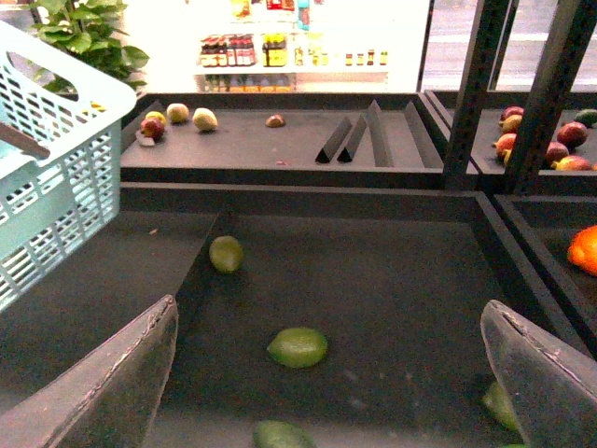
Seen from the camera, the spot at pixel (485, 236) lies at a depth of 77 cm.
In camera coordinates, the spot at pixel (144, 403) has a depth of 8 cm.
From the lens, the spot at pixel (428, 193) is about 85 cm away.
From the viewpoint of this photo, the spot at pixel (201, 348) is 58 cm away.
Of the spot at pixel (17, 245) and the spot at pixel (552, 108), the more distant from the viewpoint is the spot at pixel (552, 108).
